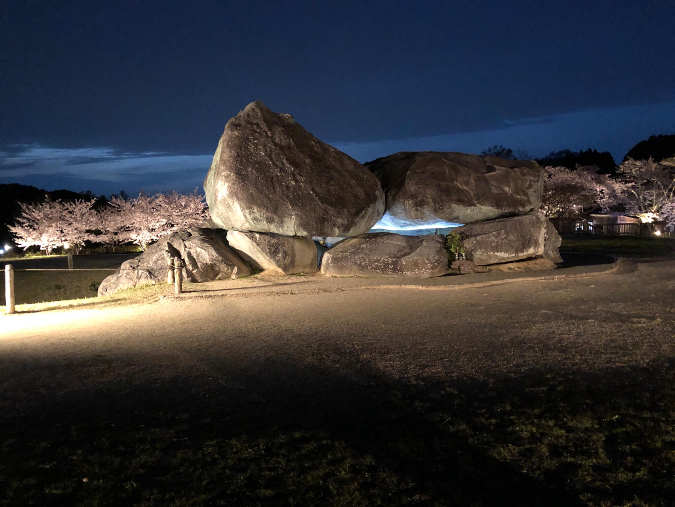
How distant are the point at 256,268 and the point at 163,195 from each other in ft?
50.3

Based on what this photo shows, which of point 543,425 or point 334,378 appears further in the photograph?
point 334,378

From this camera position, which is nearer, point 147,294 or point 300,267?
point 147,294

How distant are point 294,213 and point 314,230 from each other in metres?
0.92

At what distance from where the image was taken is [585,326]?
25.1 feet

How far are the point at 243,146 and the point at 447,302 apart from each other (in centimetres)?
843

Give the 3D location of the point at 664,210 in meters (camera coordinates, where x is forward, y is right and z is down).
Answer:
(36.97, 26.74, -3.49)

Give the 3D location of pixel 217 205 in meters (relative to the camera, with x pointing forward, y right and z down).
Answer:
(14.73, -3.92, -1.57)

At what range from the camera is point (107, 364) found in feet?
20.7

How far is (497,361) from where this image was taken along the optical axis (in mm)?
6004

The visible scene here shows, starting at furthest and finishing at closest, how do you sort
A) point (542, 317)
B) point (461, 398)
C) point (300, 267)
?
point (300, 267), point (542, 317), point (461, 398)

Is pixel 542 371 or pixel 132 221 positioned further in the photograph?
pixel 132 221

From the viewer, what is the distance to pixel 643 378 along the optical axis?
5.19 m

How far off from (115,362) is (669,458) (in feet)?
21.0

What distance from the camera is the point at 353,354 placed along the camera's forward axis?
6.55 meters

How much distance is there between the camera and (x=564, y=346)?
654 cm

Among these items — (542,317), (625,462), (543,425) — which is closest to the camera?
(625,462)

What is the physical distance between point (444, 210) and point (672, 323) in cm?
973

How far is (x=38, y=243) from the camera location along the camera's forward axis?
2580 centimetres

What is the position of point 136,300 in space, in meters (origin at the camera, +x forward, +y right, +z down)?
(11.91, -5.29, 1.24)

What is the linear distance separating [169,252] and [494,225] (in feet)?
37.8

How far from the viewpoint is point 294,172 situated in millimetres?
15070

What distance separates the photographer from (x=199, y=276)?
49.6 ft
